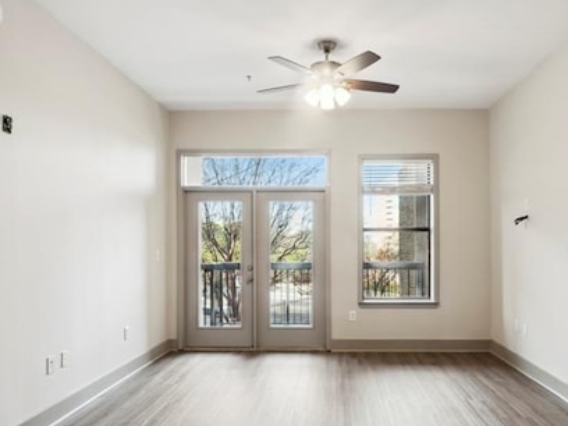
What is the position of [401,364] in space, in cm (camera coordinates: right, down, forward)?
(127, 162, 440)

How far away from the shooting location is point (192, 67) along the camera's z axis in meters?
4.13

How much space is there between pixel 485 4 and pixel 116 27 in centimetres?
269

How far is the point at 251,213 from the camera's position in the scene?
5.33 metres

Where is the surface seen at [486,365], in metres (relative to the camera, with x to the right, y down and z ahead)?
(2.15, 1.61, 4.26)

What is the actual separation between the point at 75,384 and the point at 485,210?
4.56m

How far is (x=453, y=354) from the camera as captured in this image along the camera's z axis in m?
4.74

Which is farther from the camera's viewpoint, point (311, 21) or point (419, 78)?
point (419, 78)

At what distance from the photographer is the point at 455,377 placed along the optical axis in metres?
3.87

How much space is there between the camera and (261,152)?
5306 millimetres

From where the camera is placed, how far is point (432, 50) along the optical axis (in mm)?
3624

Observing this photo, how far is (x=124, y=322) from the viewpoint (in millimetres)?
4219

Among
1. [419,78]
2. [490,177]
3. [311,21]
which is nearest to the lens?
[311,21]

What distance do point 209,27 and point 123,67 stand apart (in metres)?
1.24

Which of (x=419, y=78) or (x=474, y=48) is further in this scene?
(x=419, y=78)

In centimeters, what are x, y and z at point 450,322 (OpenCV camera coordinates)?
(202, 132, 493)

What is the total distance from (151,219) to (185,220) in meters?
0.57

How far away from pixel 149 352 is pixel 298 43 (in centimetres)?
350

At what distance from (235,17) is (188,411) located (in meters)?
2.95

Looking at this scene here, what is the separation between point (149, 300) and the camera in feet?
15.7

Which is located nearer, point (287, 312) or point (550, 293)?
point (550, 293)

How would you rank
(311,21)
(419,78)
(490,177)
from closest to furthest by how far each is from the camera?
(311,21), (419,78), (490,177)

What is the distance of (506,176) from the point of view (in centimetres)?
456
